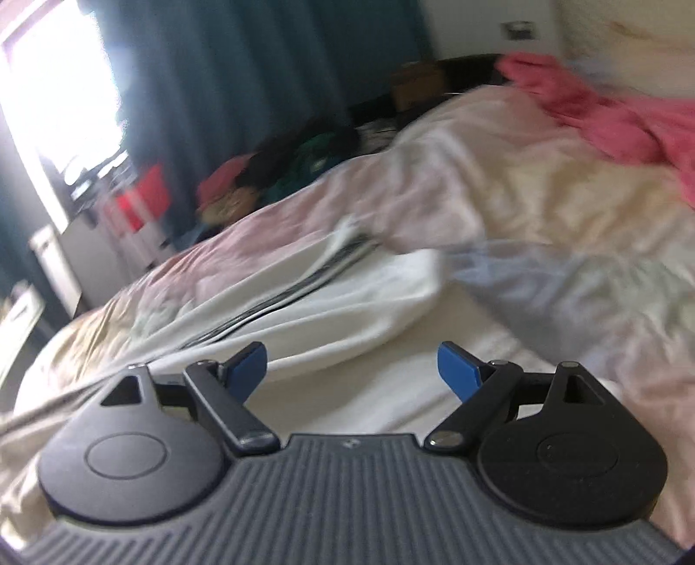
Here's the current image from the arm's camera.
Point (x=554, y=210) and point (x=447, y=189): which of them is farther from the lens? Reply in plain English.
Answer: In terms of distance to the camera, between point (x=554, y=210) and point (x=447, y=189) the larger belongs to point (x=447, y=189).
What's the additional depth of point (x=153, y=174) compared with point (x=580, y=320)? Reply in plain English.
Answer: The additional distance from the camera to point (x=153, y=174), beyond point (x=580, y=320), is 80.0 cm.
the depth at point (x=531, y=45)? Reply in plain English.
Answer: From the lens, point (x=531, y=45) is about 97.7 cm away.
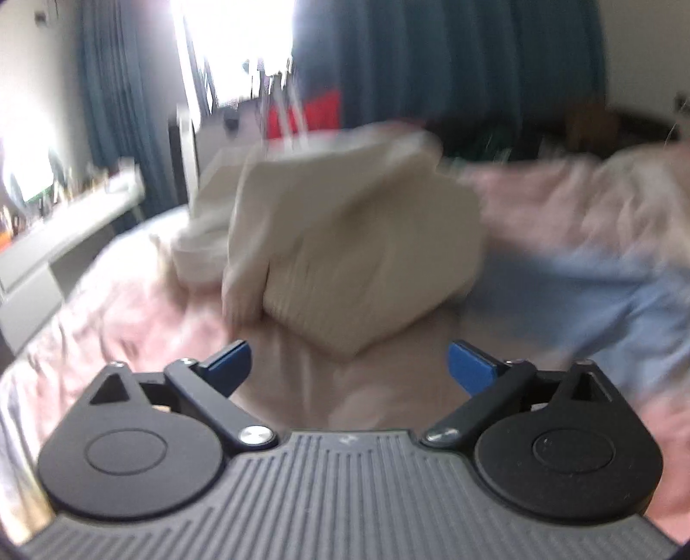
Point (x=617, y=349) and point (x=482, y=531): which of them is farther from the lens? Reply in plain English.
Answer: In terms of distance to the camera, between point (x=617, y=349) and point (x=482, y=531) the larger belongs to point (x=617, y=349).
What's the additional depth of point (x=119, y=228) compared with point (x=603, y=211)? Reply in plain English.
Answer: The additional distance from the camera to point (x=119, y=228), beyond point (x=603, y=211), is 115.6 cm.
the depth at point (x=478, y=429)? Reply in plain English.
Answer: From the lens, point (x=478, y=429) is about 6.0 cm away.
